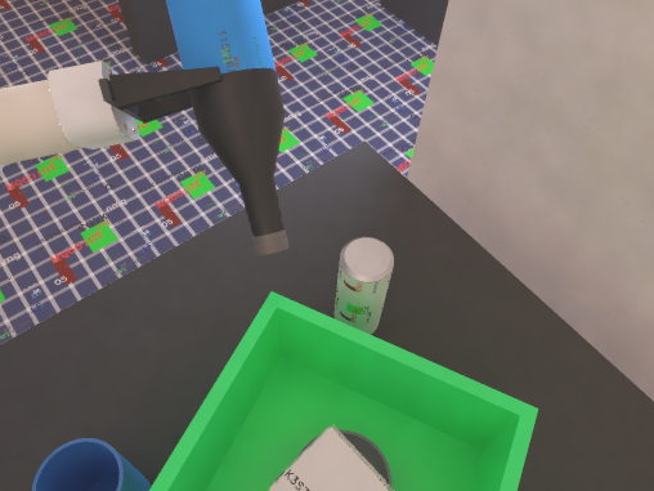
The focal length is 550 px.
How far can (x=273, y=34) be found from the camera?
1949mm

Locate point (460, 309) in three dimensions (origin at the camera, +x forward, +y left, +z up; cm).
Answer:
(66.1, -15.9, -7.7)

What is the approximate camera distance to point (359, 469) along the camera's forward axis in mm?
442

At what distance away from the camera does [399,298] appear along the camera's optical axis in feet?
2.189

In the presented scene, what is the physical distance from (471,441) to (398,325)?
0.151m

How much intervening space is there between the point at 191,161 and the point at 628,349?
1219mm

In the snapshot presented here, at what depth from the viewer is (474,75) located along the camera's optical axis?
0.763 metres

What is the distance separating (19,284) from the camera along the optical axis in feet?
4.442

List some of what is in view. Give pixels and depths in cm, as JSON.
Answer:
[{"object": "bottle", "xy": [243, 59], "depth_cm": 44.3}, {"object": "can", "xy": [363, 282], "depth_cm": 52.8}]

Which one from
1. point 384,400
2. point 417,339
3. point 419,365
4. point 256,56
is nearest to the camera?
point 256,56

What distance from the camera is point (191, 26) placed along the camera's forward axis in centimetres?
44.0

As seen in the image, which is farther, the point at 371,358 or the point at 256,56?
the point at 371,358

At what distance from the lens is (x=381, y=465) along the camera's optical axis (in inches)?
21.10

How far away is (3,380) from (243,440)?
0.269 meters

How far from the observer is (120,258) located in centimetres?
140.7

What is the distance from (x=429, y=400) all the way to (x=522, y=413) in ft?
0.294

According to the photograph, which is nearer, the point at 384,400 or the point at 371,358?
the point at 371,358

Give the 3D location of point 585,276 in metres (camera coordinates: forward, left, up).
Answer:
(0.783, -0.365, -0.044)
